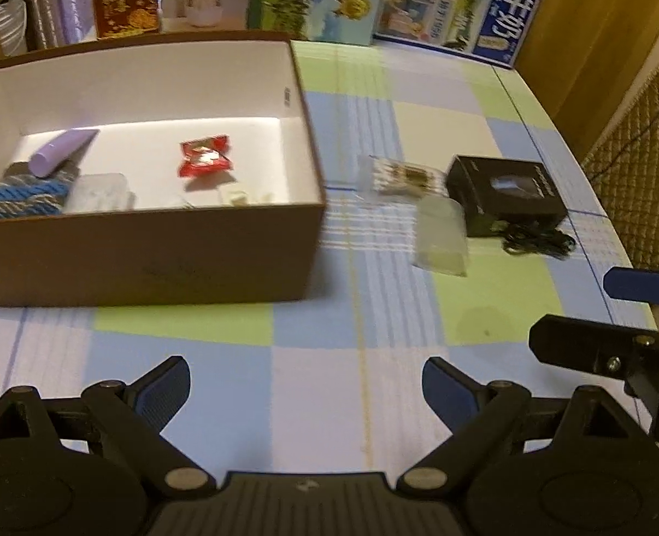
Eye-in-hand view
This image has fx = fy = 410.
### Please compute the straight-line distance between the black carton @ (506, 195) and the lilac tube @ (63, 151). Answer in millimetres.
455mm.

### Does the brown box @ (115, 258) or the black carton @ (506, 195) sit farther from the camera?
The black carton.

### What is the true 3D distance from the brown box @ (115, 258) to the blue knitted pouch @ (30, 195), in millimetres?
170mm.

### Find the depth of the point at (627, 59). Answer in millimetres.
715mm.

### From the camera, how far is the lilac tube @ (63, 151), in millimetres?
339mm.

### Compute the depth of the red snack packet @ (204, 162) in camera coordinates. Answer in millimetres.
359mm.

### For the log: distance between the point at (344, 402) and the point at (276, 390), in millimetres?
51mm.

